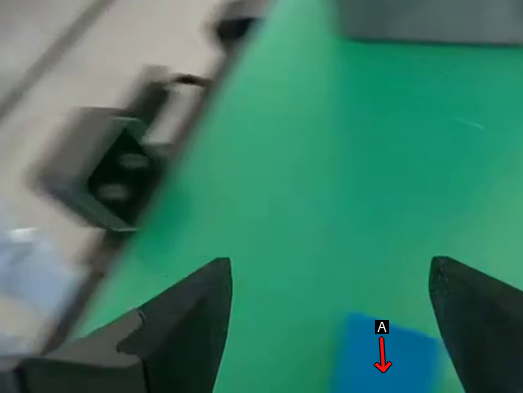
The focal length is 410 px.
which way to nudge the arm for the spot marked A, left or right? Right.
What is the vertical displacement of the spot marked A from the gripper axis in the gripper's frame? 5.7 centimeters down.
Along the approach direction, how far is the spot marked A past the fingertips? 2.6 centimeters.
